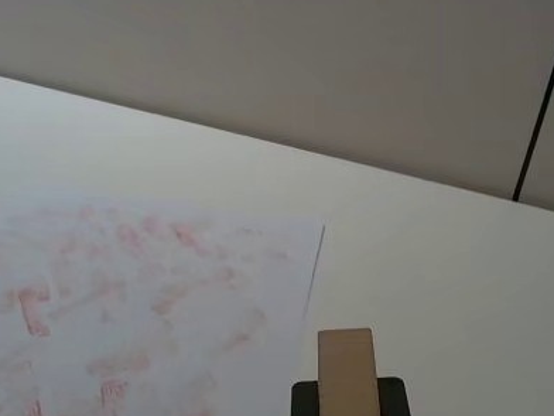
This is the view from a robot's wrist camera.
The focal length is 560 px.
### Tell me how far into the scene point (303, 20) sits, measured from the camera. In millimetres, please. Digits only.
430

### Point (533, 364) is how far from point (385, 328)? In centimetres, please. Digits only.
8.2

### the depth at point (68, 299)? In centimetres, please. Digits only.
31.7

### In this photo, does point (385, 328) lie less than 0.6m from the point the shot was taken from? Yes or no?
Yes.

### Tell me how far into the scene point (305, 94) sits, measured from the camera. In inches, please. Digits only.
18.0

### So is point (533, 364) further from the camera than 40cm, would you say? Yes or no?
No.

